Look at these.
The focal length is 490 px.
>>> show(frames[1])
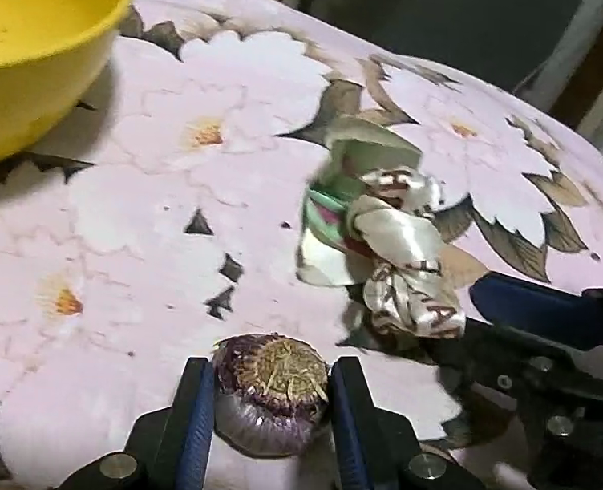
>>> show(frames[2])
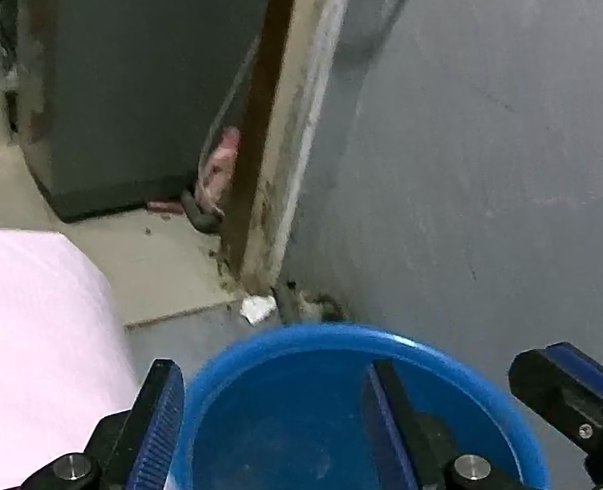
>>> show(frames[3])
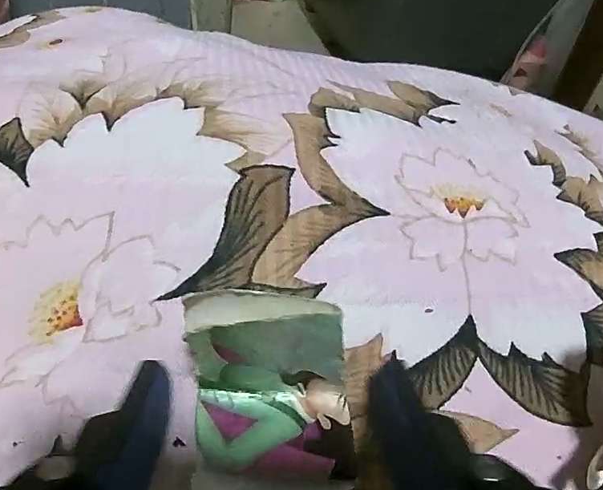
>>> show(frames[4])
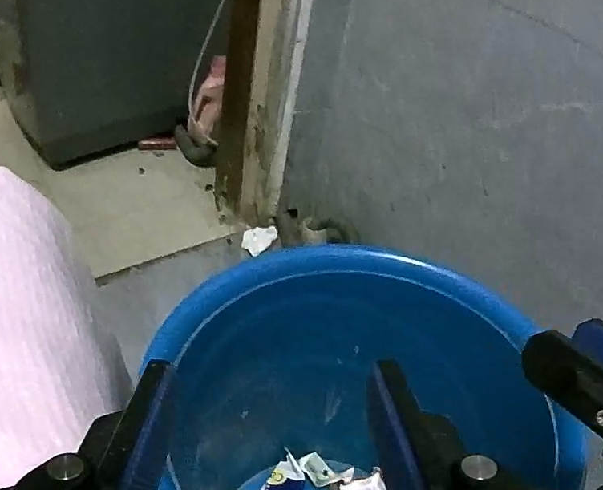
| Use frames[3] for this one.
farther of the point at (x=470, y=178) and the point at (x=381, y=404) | The point at (x=470, y=178). |
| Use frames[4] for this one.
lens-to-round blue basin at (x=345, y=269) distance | 14.4 inches. |
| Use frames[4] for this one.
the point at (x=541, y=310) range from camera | 25.9 inches. |
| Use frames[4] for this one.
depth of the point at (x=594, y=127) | 20.4 inches. |
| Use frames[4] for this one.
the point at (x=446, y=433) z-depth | 3.5 inches. |
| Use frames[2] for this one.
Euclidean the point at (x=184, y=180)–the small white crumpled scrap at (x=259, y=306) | 17.2 inches. |
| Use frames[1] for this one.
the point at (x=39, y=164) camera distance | 6.1 inches. |
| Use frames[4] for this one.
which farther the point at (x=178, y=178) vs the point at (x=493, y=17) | The point at (x=178, y=178). |
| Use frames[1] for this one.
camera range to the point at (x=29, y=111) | 4.8 inches. |
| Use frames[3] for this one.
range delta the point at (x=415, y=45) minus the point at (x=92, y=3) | 22.4 inches. |
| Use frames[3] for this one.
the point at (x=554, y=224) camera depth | 6.0 inches. |
